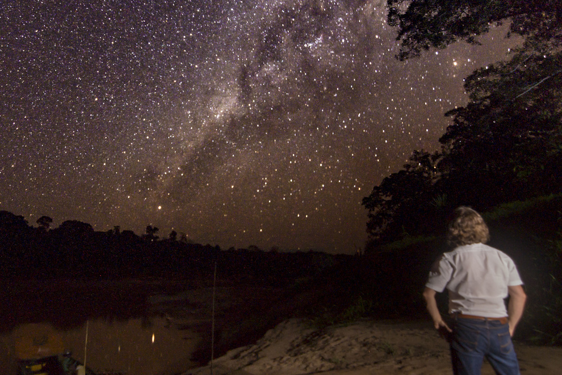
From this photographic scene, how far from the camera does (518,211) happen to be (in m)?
12.9

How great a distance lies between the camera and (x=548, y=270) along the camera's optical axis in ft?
30.4

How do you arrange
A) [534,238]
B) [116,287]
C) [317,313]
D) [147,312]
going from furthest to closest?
[116,287], [147,312], [317,313], [534,238]

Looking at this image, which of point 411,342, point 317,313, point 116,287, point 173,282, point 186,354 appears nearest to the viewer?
point 411,342

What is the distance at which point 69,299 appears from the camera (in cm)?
4029

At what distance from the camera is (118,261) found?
6839 cm

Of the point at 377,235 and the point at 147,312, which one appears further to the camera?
the point at 147,312

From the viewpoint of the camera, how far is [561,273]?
9009 millimetres

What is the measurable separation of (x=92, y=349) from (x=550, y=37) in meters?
20.2

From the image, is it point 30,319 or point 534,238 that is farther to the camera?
point 30,319

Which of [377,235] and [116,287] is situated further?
[116,287]

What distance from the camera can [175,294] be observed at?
48.1 m

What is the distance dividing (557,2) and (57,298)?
1695 inches

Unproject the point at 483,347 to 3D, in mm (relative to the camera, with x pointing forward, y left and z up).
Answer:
(3139, -1307, -1065)

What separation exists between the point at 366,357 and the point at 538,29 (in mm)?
11638

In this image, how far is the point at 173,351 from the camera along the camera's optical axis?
60.4 ft

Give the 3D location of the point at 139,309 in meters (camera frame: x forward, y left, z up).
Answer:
(34.22, 11.68, -10.04)

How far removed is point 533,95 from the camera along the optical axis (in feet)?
41.7

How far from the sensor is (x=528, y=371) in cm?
588

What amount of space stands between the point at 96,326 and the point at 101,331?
6.25 feet

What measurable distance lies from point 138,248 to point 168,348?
195 feet

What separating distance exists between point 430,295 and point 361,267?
14.1m

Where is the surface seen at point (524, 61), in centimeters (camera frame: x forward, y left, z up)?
(1262, -614, 325)
